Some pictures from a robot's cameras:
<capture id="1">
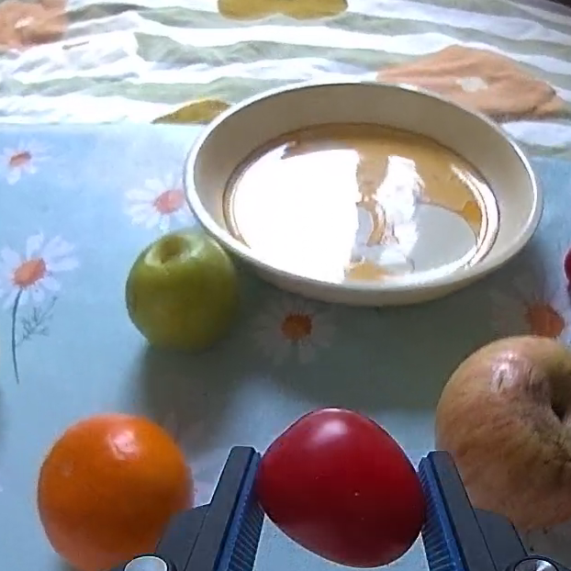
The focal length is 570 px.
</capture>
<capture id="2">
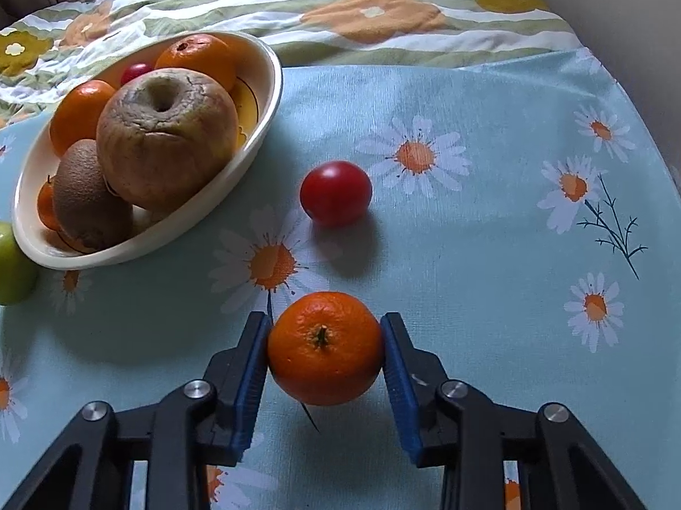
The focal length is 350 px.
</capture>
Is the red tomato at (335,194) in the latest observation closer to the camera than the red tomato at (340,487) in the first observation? No
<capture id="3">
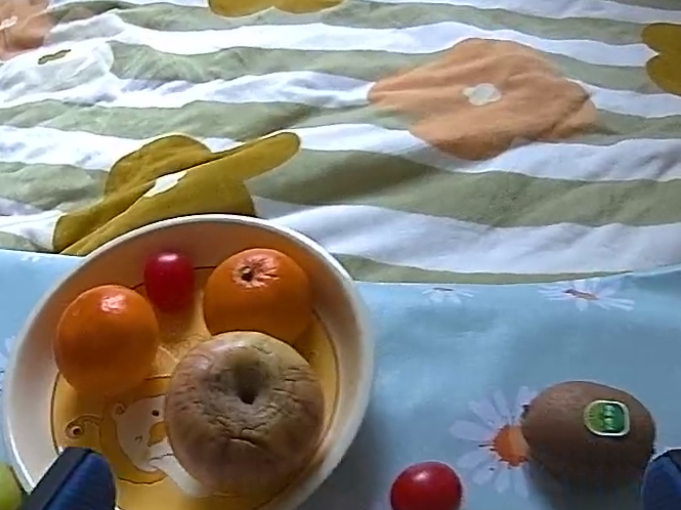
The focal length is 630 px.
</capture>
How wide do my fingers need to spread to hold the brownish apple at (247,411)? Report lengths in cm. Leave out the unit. 6.9
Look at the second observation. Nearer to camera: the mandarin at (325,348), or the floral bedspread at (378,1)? mandarin
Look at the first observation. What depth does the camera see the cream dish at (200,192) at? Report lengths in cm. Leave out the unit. 29.0
